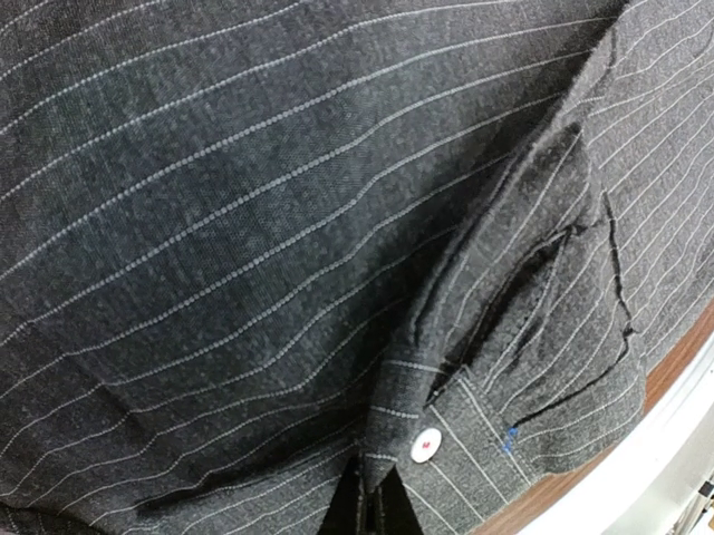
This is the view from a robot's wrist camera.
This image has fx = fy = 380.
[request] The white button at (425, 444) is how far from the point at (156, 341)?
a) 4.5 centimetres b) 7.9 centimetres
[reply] b) 7.9 centimetres
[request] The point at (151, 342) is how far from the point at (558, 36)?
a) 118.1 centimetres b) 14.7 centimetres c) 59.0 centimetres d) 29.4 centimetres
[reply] b) 14.7 centimetres
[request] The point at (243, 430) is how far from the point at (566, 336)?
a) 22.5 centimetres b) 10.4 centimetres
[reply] b) 10.4 centimetres
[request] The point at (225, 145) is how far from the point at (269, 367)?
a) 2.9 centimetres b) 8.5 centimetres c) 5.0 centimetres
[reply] c) 5.0 centimetres
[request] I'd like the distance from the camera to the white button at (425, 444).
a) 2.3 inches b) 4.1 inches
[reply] b) 4.1 inches
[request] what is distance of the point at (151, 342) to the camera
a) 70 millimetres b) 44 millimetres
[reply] a) 70 millimetres
